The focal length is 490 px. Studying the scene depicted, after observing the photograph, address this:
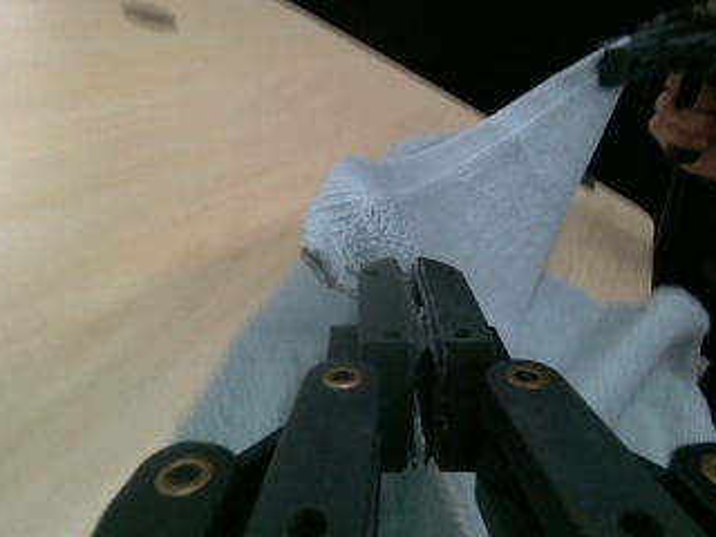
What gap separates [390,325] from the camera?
84mm

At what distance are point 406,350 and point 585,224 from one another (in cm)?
44.7

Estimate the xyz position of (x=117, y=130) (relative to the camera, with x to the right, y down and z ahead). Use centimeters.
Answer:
(-15.0, -8.6, 30.3)

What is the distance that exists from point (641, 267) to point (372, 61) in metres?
0.377

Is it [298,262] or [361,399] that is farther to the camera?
[298,262]

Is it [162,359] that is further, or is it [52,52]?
[52,52]

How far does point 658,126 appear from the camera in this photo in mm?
363

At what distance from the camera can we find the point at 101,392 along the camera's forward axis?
18.1 centimetres

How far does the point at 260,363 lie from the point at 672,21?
34.8 cm

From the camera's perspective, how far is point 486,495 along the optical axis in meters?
0.074

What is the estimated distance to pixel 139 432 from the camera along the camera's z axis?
6.95 inches

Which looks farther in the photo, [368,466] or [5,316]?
[5,316]

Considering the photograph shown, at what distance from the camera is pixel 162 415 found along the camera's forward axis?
18.4cm

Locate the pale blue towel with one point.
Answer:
(491, 213)

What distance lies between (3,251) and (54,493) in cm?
11.2

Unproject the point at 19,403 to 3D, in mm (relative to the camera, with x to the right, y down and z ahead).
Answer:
(-118, 47, 168)

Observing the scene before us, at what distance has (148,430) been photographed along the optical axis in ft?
0.584

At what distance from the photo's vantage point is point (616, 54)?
0.300m
